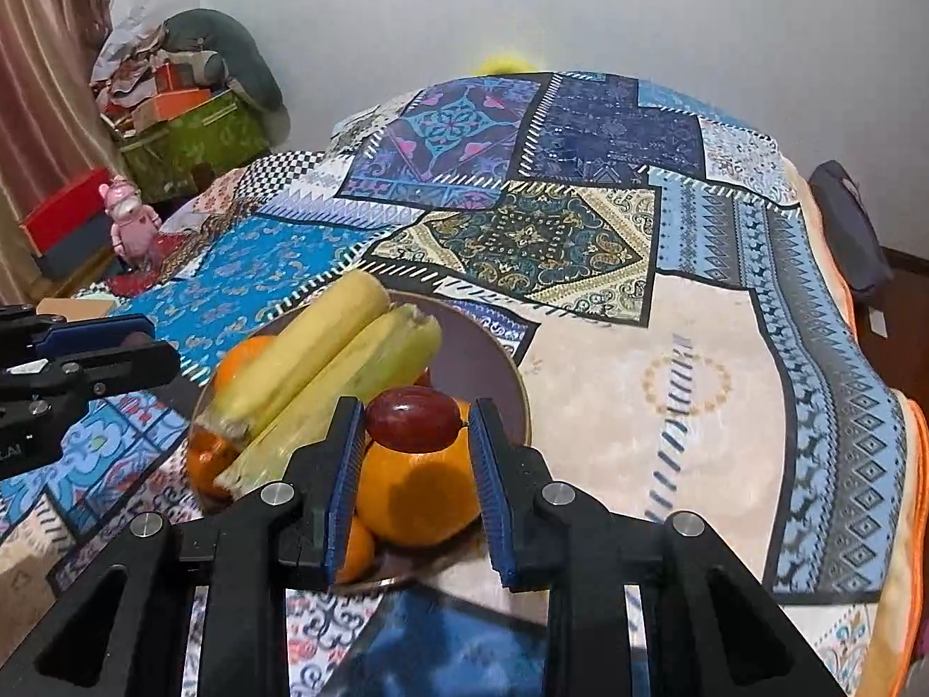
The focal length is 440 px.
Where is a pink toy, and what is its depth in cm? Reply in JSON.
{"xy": [136, 222], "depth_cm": 87.3}
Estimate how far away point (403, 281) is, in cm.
34.3
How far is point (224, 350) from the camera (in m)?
0.304
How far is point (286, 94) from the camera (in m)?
1.517
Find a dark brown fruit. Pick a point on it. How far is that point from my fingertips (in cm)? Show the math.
Where the fingertips would meet: at (416, 427), depth: about 12.9 cm
Dark brown fruit: at (410, 420), depth: about 11.4 cm
Ahead = object depth - fingertip depth = 11.4 - 12.9 = -1.5 cm
Right of the fingertips: about -0.1 cm
Down from the fingertips: about -0.7 cm
Straight-line distance = sqrt(ahead^2 + right^2 + down^2) = sqrt((-1.5)^2 + (-0.1)^2 + (-0.7)^2) = 1.7 cm
